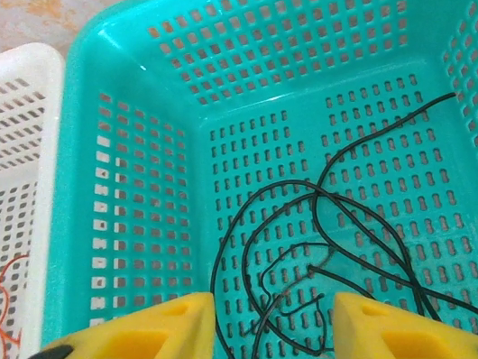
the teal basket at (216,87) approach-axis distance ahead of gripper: 0.21 m.
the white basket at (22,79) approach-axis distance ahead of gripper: 0.19 m.
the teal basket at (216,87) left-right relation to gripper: Left.
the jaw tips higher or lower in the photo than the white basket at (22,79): Lower.
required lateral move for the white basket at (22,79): Left.
